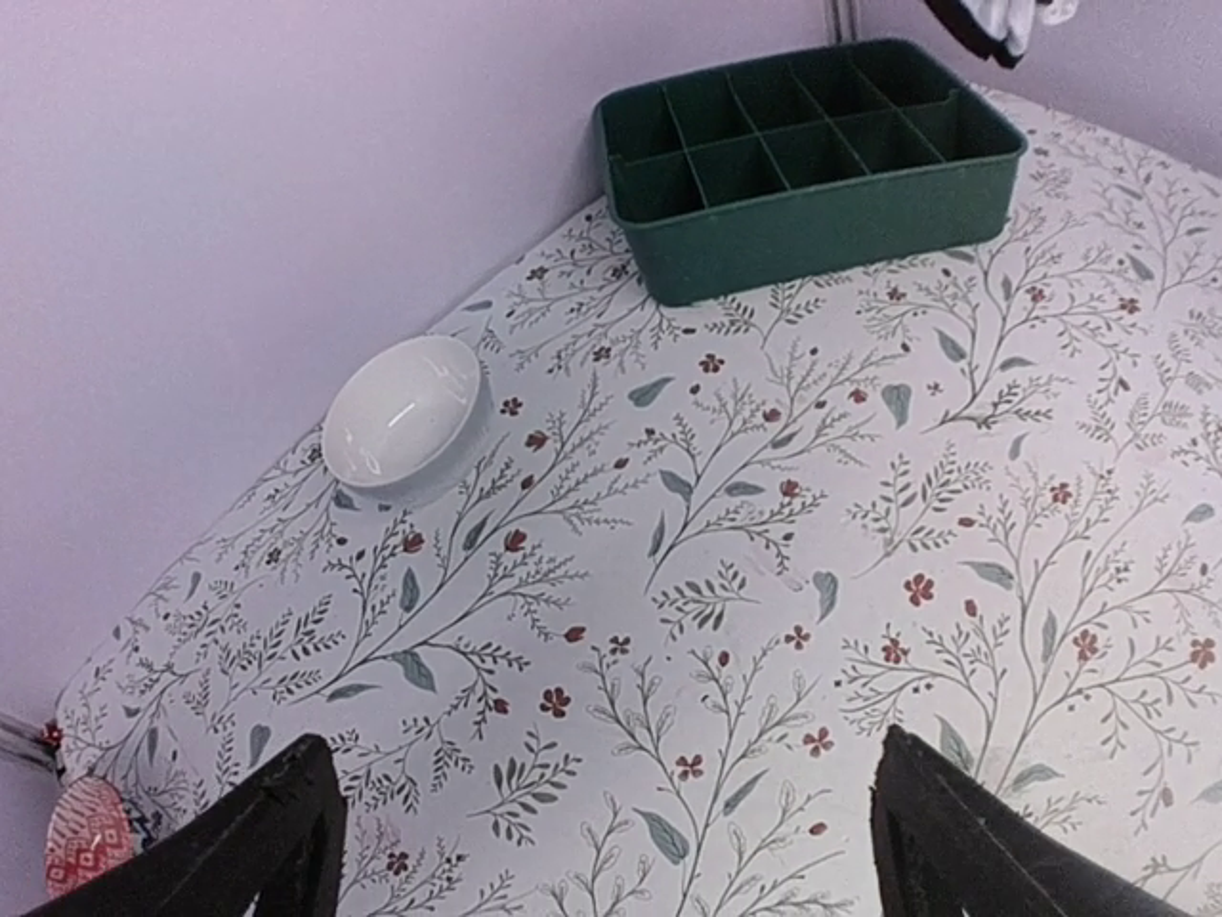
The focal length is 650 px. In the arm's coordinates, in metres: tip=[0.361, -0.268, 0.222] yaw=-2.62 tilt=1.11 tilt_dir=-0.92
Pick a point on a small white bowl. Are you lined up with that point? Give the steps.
Small white bowl: at (405, 428)
Where the gripper would land if it went straight down: (730, 834)
Gap right in the image ~ -0.196 m
Gap up in the image ~ 0.260 m
Image right, in the arm's axes = (cos(yaw), sin(yaw)) = (cos(-2.62), sin(-2.62)) = (-0.867, -0.498)
Image up, in the arm's axes = (-sin(yaw), cos(yaw)) = (0.498, -0.867)
Move = gap right * image right + gap up * image up = -0.196 * (-0.867, -0.498) + 0.260 * (0.498, -0.867) = (0.299, -0.128) m
Target = tip + move = (0.361, -0.268) + (0.299, -0.128) = (0.660, -0.396) m
Length of the move = sqrt(0.299**2 + (-0.128)**2) = 0.325 m
Lined up (within 0.02 m)? 0.325 >= 0.02, so no
